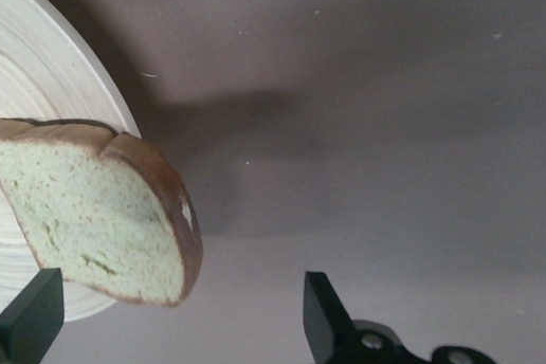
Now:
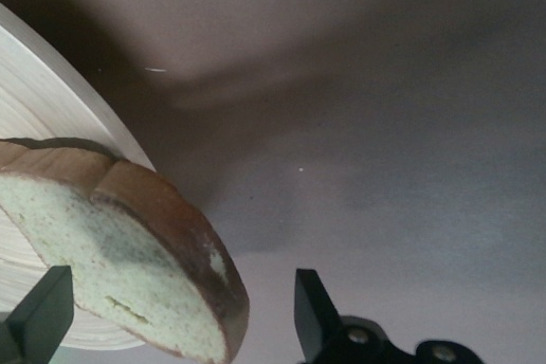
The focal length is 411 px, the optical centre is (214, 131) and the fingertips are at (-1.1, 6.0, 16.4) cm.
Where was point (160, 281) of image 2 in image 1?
[140, 226]
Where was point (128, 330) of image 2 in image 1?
[95, 288]
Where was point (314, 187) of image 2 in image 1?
[256, 179]
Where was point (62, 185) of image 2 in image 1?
[77, 146]
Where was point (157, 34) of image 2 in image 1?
[155, 49]
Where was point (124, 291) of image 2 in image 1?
[103, 243]
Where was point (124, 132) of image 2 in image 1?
[127, 113]
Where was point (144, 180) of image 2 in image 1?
[141, 145]
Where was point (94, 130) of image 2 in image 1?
[103, 110]
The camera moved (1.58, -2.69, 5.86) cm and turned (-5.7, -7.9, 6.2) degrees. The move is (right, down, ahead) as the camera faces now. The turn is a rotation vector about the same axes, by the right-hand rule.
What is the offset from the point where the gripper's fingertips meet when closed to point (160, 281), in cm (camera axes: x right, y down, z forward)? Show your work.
Match in image 1: (140, 226)
Lens distortion: small
Without the rotation = (140, 226) rotated by (5.7, 7.9, -6.2) degrees = (206, 187)
Parallax in y = 187 - 281 = -94 px
Pixels from centre = 187 - 131 = 56 px
Depth = (focal length * move down - pixels from centre * move ahead) / parallax = (411 * (-2.69) - 56 * 5.86) / (-94) = (-1105.59 - 328.16) / (-94) = -1433.75 / (-94) = 15.3 cm
Right of the camera = (x - centre x) * depth / focal length = (160 - 214) * 15.3 / 411 = -2.0 cm
Down from the camera = (y - centre y) * depth / focal length = (281 - 131) * 15.3 / 411 = 5.6 cm
Offset = (right, down, depth) - fingertips = (-2.0, 5.6, 15.3) - (-1.1, 6.0, 16.4) = (-0.9, -0.4, -1.1) cm
Is that point where the fingertips would close? yes
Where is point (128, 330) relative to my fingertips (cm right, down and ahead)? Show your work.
Match in image 1: (95, 288)
Lens distortion: small
Without the rotation = (95, 288) rotated by (5.7, 7.9, -6.2) degrees = (171, 247)
Parallax in y = 247 - 330 = -83 px
Pixels from centre = 247 - 131 = 116 px
Depth = (focal length * move down - pixels from centre * move ahead) / parallax = (411 * (-2.69) - 116 * 5.86) / (-83) = (-1105.59 - 679.76) / (-83) = -1785.35 / (-83) = 21.5 cm
Right of the camera ~ -4.6 cm
Down from the camera ~ 10.6 cm
Offset = (right, down, depth) - fingertips = (-4.6, 10.6, 21.5) - (-1.1, 6.0, 16.4) = (-3.5, 4.6, 5.1) cm
Is that point where the fingertips would close? no
